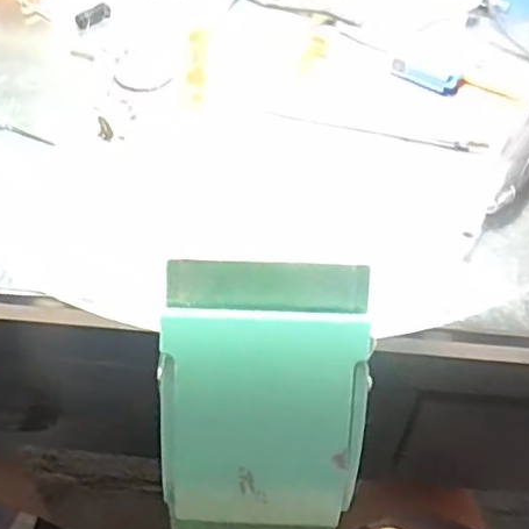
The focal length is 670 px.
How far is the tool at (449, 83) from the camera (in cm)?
43.2
